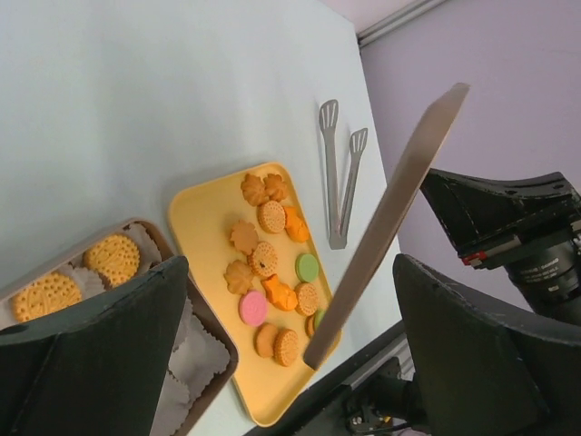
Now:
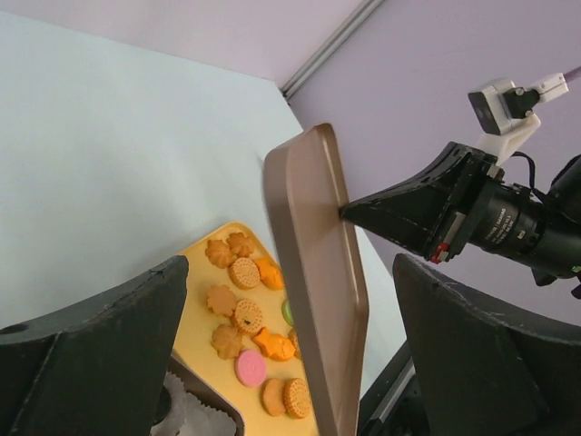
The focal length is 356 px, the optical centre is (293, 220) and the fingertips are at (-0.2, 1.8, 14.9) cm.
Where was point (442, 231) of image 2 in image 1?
[491, 243]
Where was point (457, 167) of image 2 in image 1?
[549, 200]
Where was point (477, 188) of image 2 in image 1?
[550, 229]
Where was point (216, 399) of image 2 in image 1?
[219, 329]
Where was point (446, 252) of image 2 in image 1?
[480, 261]
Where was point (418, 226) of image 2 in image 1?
[473, 226]
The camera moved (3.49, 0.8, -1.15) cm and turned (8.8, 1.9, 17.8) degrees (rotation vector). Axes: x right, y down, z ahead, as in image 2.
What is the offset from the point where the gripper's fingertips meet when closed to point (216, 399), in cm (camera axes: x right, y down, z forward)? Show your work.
In image 1: (219, 329)
Lens distortion: small
With the camera's turn undone = (219, 329) rotated by (-8.8, -1.9, -17.8) degrees = (250, 413)
Shift in x = 250 - 216 = 34 px
Pixels from centre = 250 - 293 = -43 px
Depth = (focal length · move right - pixels from centre · move ahead) / shift = (356 · 3.49 - (-43) · (-1.15)) / 34 = (1242.44 - 49.45) / 34 = 1192.99 / 34 = 35.1 cm
Right of the camera = (x - centre x) · depth / focal length = (216 - 293) · 35.1 / 356 = -7.6 cm
Down from the camera = (y - centre y) · depth / focal length = (399 - 220) · 35.1 / 356 = 17.6 cm
Offset = (right, down, depth) - fingertips = (-7.6, 17.6, 35.1) - (-0.2, 1.8, 14.9) = (-7.4, 15.8, 20.2) cm
Between the fingers? no
